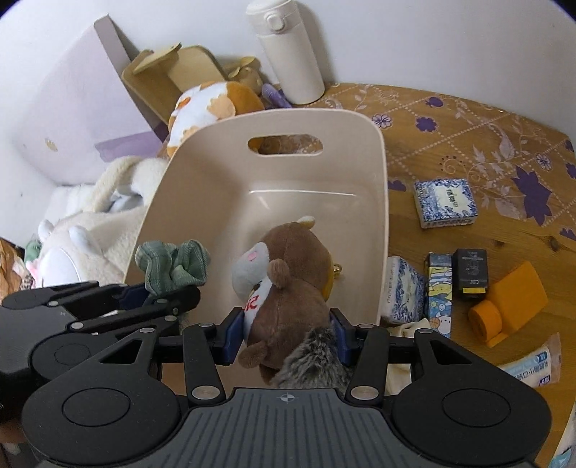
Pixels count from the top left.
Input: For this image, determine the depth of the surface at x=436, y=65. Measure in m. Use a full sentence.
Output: The camera is separated from the surface at x=436, y=65 by 0.265 m.
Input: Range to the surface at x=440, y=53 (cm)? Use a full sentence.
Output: The range from the camera to the surface at x=440, y=53 is 24.4 cm.
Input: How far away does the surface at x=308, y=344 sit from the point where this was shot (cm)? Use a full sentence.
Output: The surface at x=308, y=344 has a depth from the camera of 11.3 cm.
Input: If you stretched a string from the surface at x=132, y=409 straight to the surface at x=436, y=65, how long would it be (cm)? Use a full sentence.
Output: The surface at x=436, y=65 lies at a distance from the surface at x=132, y=409 of about 44.5 cm.
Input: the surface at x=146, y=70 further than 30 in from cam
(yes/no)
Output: no
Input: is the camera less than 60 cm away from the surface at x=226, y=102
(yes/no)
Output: yes
